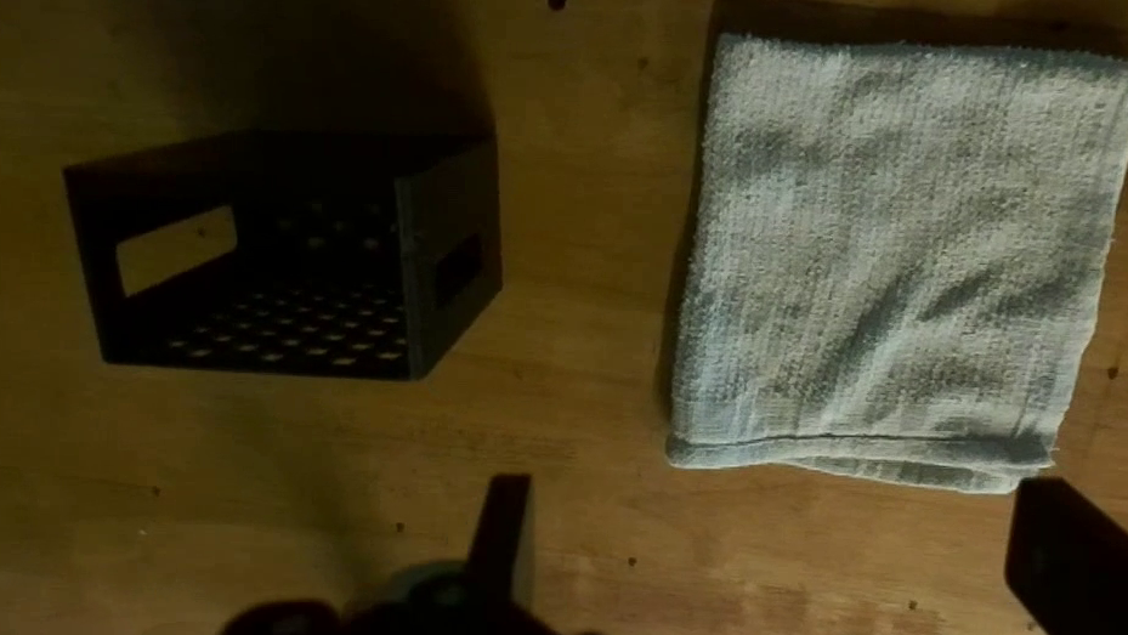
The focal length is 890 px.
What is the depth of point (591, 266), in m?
0.458
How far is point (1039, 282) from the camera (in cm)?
42.2
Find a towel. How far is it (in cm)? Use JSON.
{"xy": [895, 262], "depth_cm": 43.1}
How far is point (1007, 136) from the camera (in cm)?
39.9
